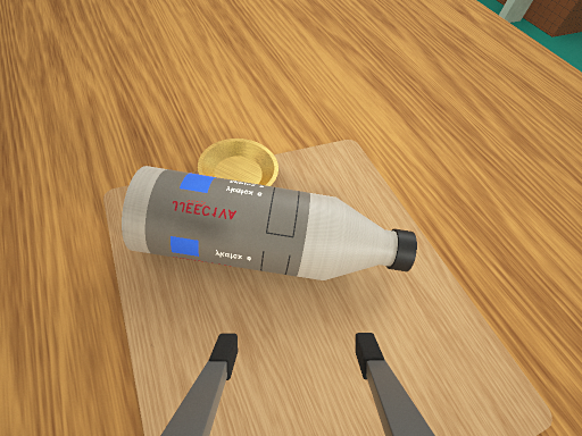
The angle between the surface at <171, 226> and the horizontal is 50 deg.
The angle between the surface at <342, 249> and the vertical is 40 deg.
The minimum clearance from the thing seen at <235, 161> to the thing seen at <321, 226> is 0.012 m.
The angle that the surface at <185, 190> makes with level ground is 1 deg.
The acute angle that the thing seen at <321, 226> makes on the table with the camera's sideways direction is 6 deg.
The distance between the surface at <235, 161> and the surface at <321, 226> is 0.136 m.
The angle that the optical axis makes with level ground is 54 deg.
